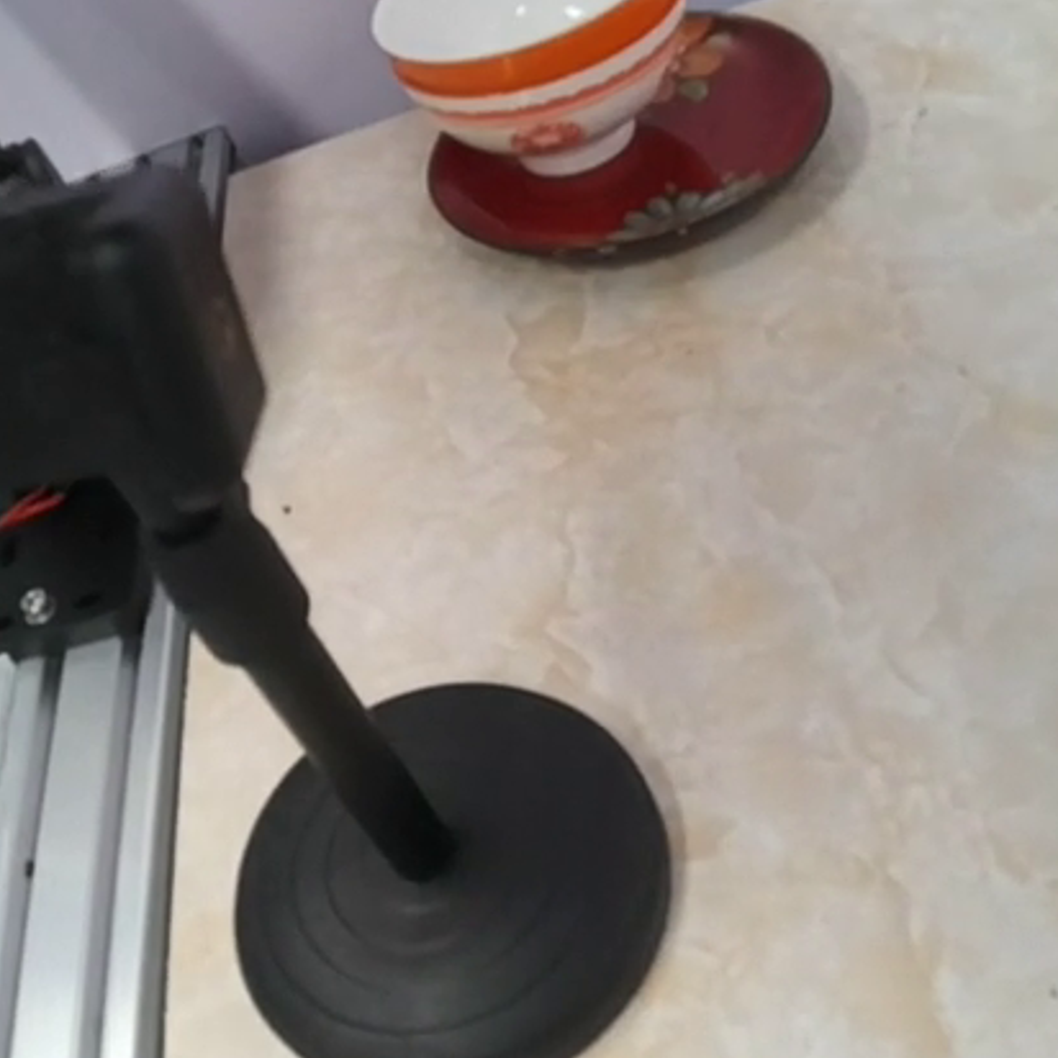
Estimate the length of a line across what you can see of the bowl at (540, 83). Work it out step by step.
Actual size ≈ 10.9 cm
Edge pixels: (376, 39), (676, 39)
Size in pixels = 676 − 376 = 300 px
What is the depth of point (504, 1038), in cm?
28.2
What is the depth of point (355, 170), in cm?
56.9
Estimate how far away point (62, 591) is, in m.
0.440
